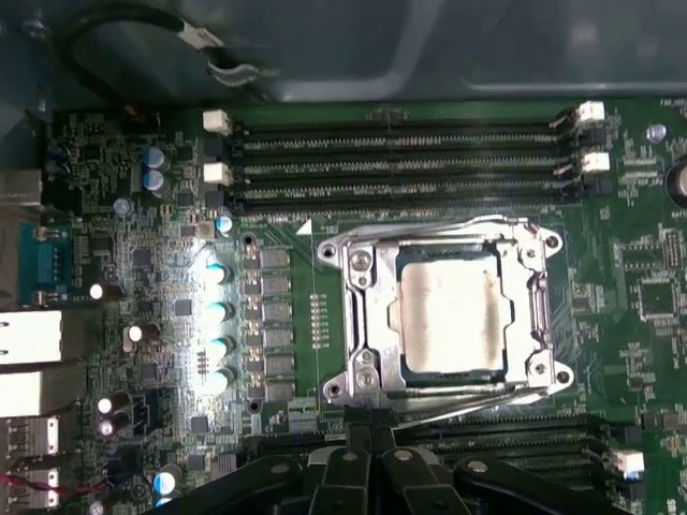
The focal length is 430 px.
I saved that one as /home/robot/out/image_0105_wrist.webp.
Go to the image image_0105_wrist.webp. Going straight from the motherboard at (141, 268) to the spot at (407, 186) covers 11 cm.
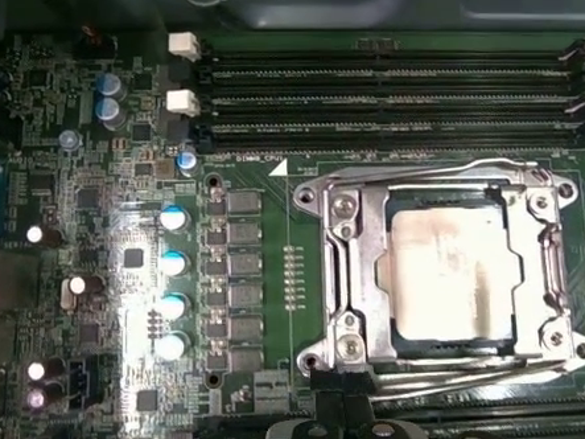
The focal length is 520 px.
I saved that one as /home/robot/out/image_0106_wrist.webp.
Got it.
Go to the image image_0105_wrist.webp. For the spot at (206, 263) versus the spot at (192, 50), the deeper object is the spot at (206, 263).
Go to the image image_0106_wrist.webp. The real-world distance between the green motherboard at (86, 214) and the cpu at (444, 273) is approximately 12 cm.
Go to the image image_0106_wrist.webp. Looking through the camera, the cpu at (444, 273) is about 18 cm away.
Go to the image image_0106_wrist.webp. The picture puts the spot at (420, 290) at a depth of 17 cm.
